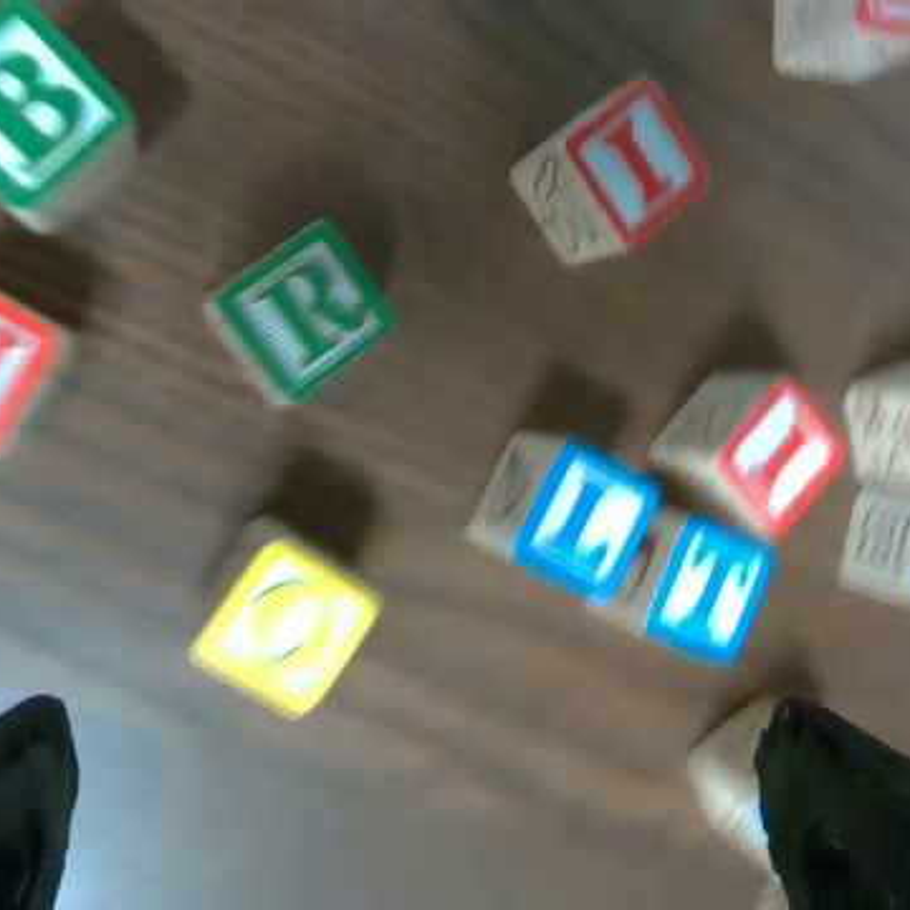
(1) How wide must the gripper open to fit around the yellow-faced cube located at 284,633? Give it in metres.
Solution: 0.029 m.
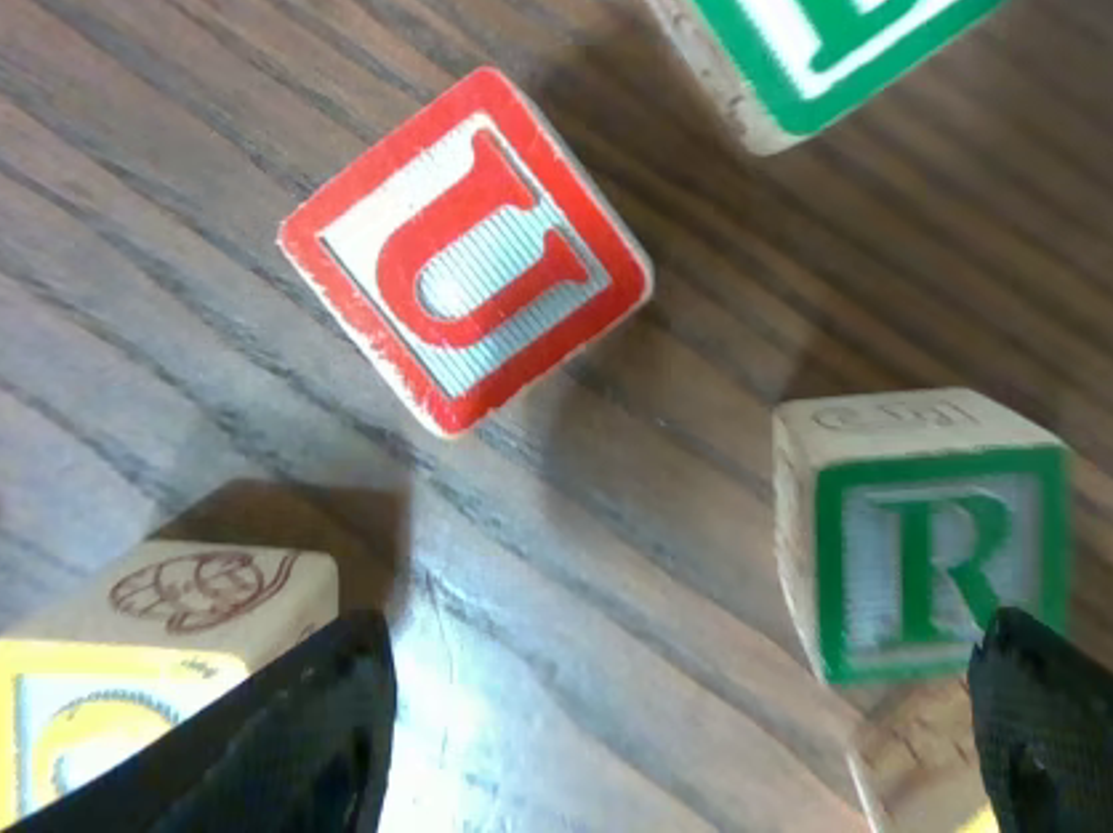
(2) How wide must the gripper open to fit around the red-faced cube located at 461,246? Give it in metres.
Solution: 0.030 m.
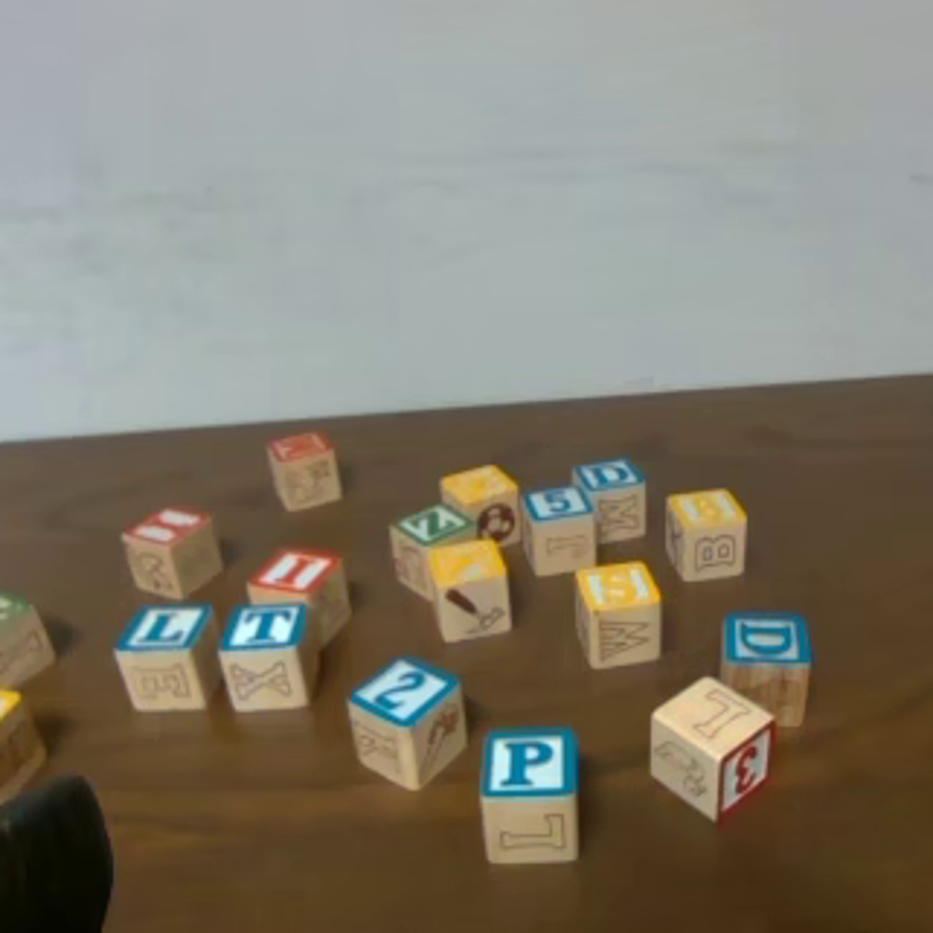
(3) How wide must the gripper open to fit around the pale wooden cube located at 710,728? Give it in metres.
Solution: 0.042 m.
